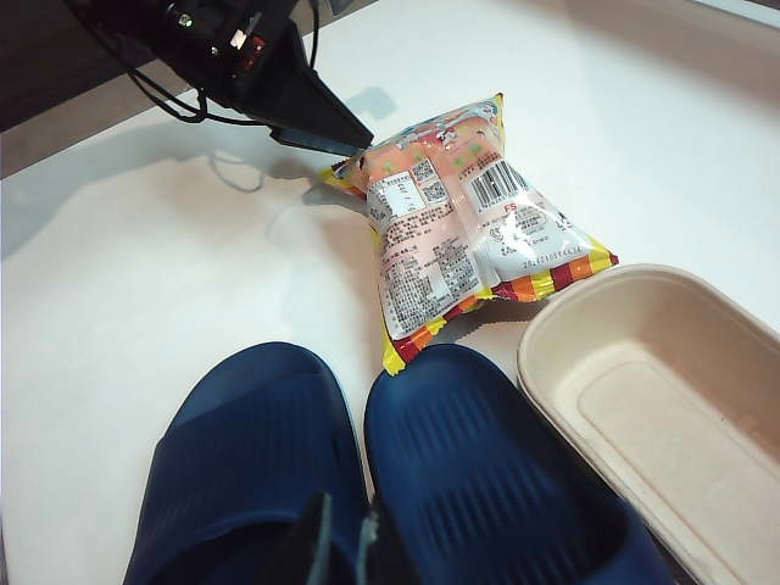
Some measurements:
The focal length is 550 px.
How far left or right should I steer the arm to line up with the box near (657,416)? 14.3 cm right
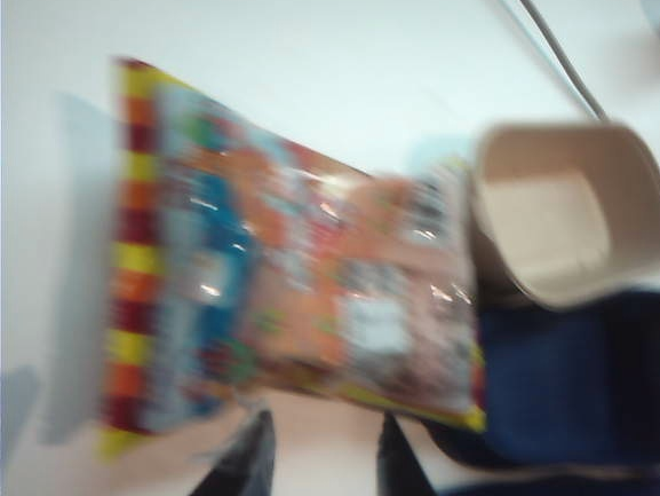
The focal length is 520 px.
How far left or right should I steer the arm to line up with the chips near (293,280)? 2.2 cm left
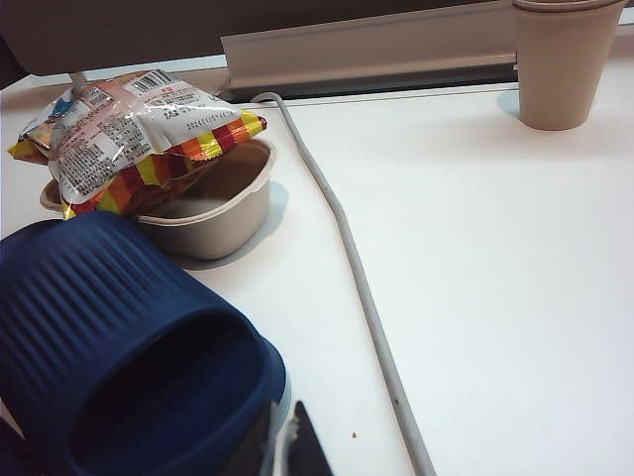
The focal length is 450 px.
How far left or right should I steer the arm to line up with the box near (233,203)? 5.3 cm left
